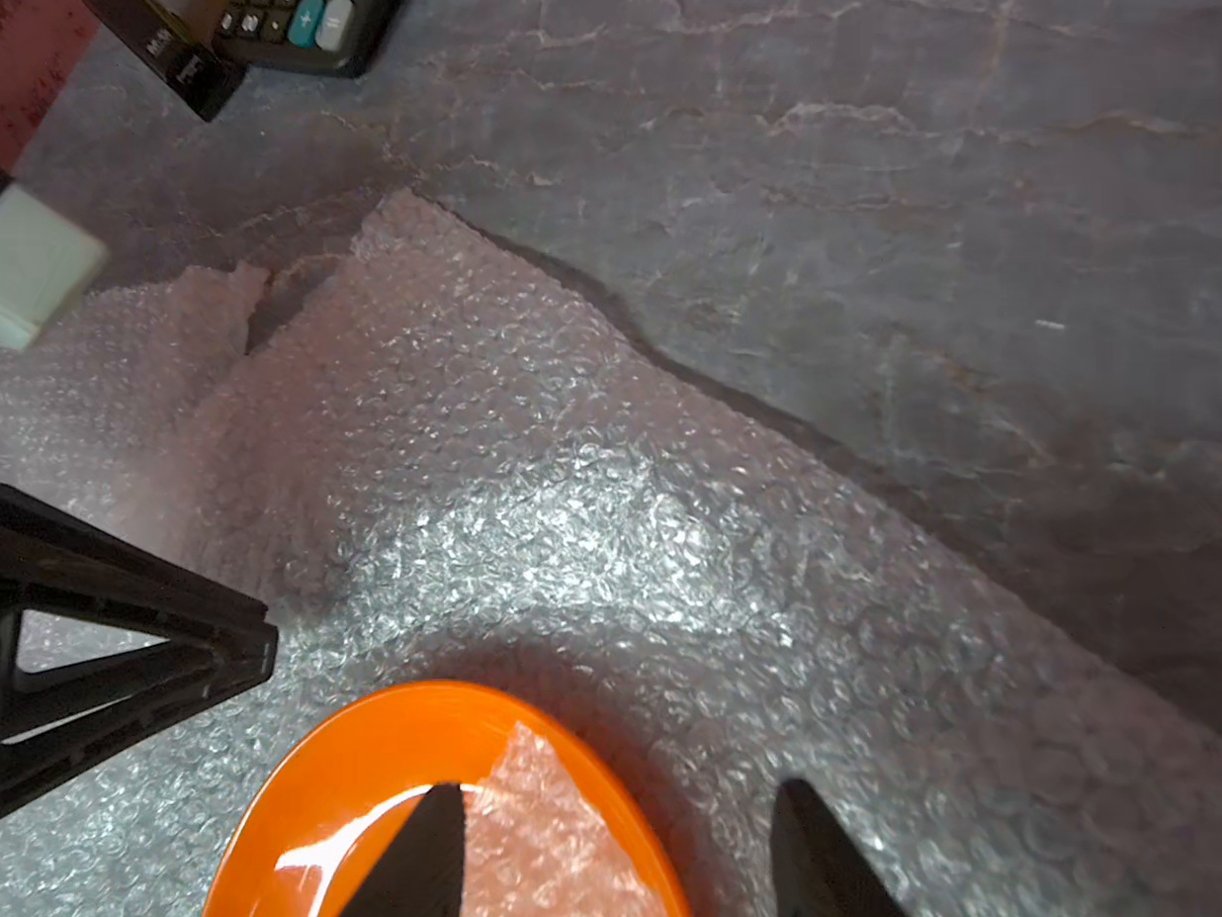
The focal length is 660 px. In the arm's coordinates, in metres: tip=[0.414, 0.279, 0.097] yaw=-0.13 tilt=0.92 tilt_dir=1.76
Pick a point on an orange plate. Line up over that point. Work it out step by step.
Orange plate: pixel (423, 734)
Spot straight below the gripper: (736, 792)
Gap right in the picture ~ -0.083 m
Gap up in the picture ~ 0.012 m
Picture right, in the arm's axes = (cos(yaw), sin(yaw)) = (cos(-0.13), sin(-0.13)) = (0.992, -0.130)
Picture up, in the arm's axes = (-sin(yaw), cos(yaw)) = (0.130, 0.992)
Move = gap right * picture right + gap up * picture up = -0.083 * (0.992, -0.130) + 0.012 * (0.130, 0.992) = (-0.081, 0.023) m
Goal = tip + move = (0.414, 0.279) + (-0.081, 0.023) = (0.333, 0.302) m
Length of the move = sqrt((-0.081)**2 + 0.023**2) = 0.084 m
Lined up before the move (within 0.02 m)? 0.084 >= 0.02, so no
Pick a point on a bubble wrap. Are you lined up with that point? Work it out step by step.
Bubble wrap: pixel (489, 506)
Spot straight below the gripper: (736, 792)
Gap right in the picture ~ -0.074 m
Gap up in the picture ~ 0.076 m
Picture right, in the arm's axes = (cos(yaw), sin(yaw)) = (cos(-0.13), sin(-0.13)) = (0.992, -0.130)
Picture up, in the arm's axes = (-sin(yaw), cos(yaw)) = (0.130, 0.992)
Move = gap right * picture right + gap up * picture up = -0.074 * (0.992, -0.130) + 0.076 * (0.130, 0.992) = (-0.064, 0.085) m
Goal = tip + move = (0.414, 0.279) + (-0.064, 0.085) = (0.350, 0.364) m
Length of the move = sqrt((-0.064)**2 + 0.085**2) = 0.106 m
Lined up (within 0.02 m)? 0.106 >= 0.02, so no
